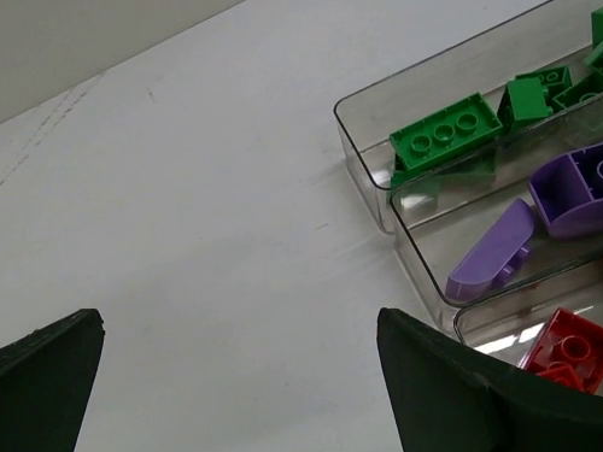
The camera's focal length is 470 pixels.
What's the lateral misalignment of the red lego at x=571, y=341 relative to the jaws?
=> right: 174 mm
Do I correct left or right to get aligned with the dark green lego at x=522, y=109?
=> right
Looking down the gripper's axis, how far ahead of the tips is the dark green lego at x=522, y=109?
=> approx. 181 mm
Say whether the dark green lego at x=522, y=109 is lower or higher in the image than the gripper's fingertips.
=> higher
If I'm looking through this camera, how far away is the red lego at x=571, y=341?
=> approx. 247 mm
